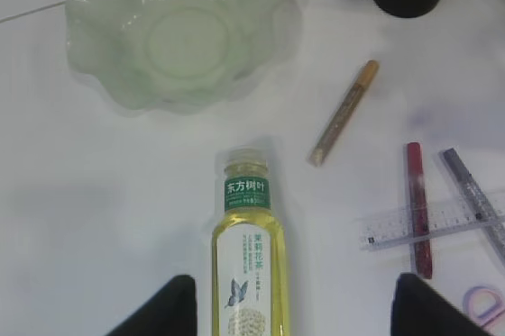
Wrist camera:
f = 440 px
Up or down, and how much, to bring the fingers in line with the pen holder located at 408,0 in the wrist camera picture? Just 0.089 m up.
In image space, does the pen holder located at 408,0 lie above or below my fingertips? In the photo, the pen holder located at 408,0 is above the fingertips.
